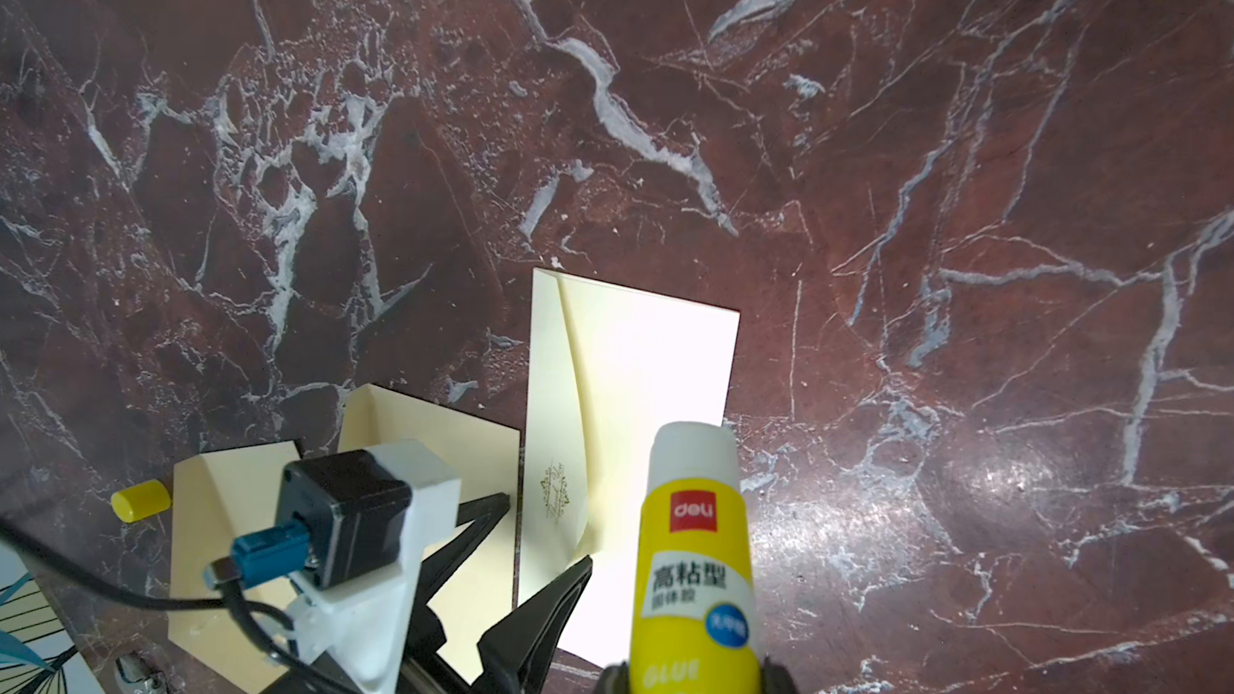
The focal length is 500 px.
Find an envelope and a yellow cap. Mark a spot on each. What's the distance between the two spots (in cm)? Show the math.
Envelope: pixel (631, 354), depth ≈ 25.7 cm
Yellow cap: pixel (145, 499), depth ≈ 40.6 cm
Gap in the image plane ≈ 42.4 cm
Depth gap = 40.6 - 25.7 = 14.9 cm
Distance = √(gap in the image plane² + depth gap²) = √(42.4² + 14.9²) = 44.9 cm
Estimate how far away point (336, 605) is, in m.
0.171
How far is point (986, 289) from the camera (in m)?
0.202
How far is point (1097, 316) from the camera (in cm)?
19.3
